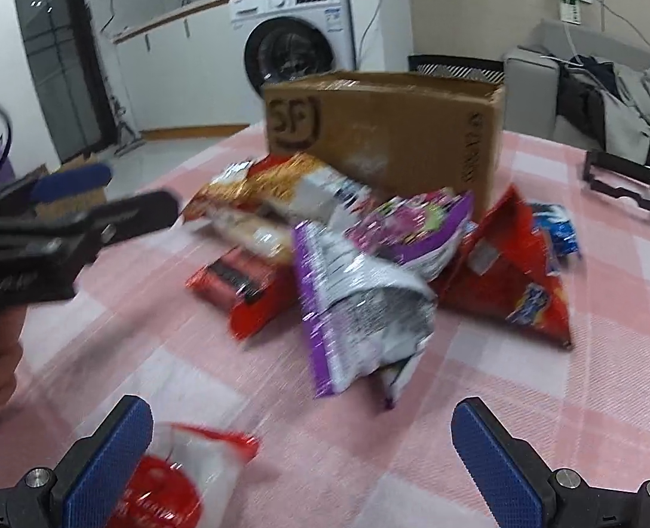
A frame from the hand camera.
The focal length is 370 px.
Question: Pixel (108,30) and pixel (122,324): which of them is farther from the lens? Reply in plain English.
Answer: Pixel (108,30) lies farther out.

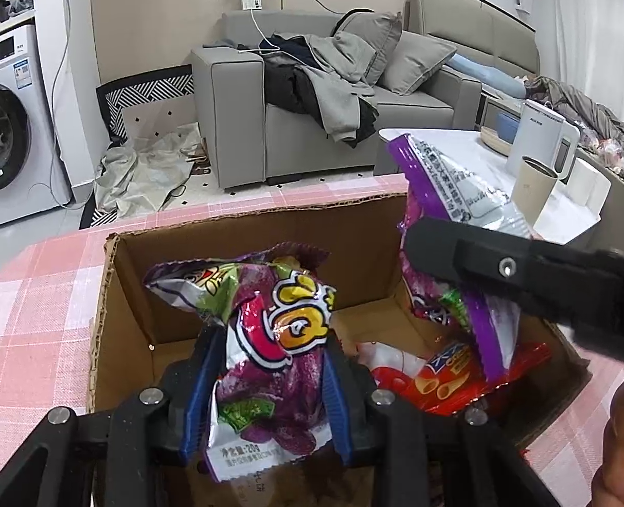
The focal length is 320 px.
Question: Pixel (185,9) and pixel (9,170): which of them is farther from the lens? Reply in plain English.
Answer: Pixel (185,9) lies farther out.

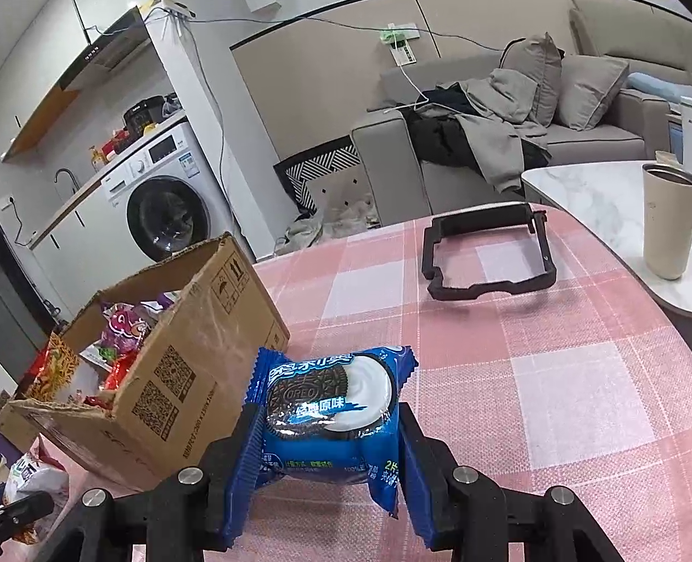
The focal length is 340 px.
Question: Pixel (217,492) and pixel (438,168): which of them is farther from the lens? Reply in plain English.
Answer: Pixel (438,168) lies farther out.

